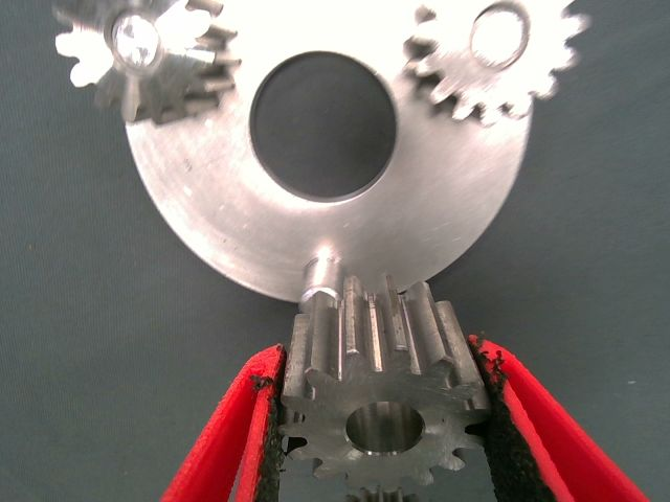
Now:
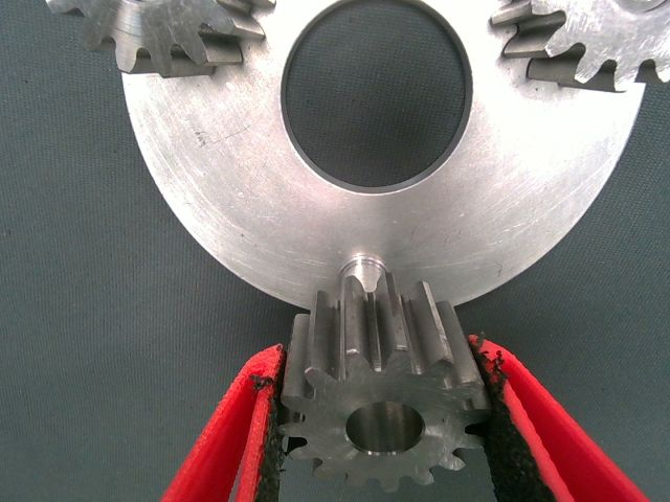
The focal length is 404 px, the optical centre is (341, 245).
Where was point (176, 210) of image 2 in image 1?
[171, 222]
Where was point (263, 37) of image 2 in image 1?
[233, 85]
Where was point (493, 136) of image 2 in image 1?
[418, 155]
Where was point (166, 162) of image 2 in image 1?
[162, 184]
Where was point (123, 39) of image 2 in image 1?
[126, 99]
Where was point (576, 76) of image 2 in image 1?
[454, 115]
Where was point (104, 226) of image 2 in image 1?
[112, 237]
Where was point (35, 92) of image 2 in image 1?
[55, 132]
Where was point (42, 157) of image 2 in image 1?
[61, 183]
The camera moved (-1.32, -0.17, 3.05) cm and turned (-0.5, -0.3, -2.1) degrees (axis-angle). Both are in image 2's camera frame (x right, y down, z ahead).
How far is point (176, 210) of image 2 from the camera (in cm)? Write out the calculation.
Match in image 1: (171, 222)
Lens distortion: small
Without the rotation = (171, 222) rotated by (0.5, 0.3, 2.1) degrees = (174, 212)
Parallax in x = 174 - 176 = -2 px, too small to triangulate
Depth by eye: about 12.7 cm
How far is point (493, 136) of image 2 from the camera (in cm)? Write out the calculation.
Match in image 1: (418, 155)
Lens distortion: small
Without the rotation = (418, 155) rotated by (0.5, 0.3, 2.1) degrees = (424, 154)
Parallax in x = 424 - 493 = -69 px
Pixels from centre = 424 - 341 = 83 px
Depth = (focal length * move right - pixels from centre * move ahead) / parallax = (404 * (-1.32) - 83 * 3.05) / (-69) = (-533.28 - 253.15) / (-69) = -786.43 / (-69) = 11.4 cm
